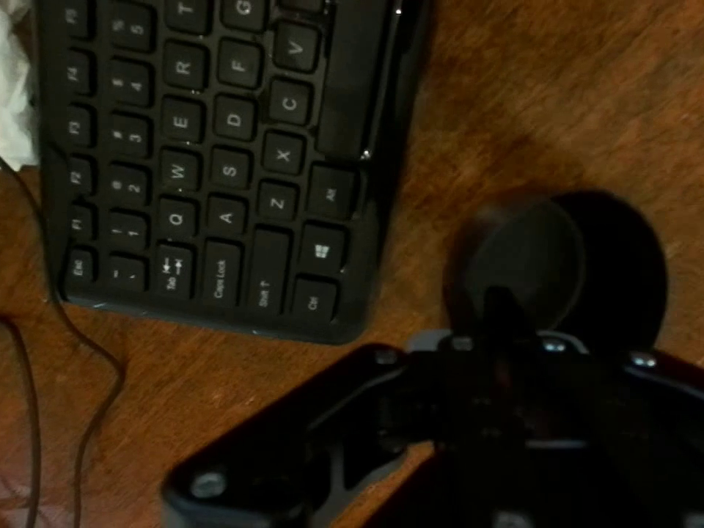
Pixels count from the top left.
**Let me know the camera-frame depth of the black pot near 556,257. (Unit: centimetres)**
around 21.5 cm

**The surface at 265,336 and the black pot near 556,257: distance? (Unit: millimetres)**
around 128 mm

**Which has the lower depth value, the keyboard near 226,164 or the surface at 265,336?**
the keyboard near 226,164

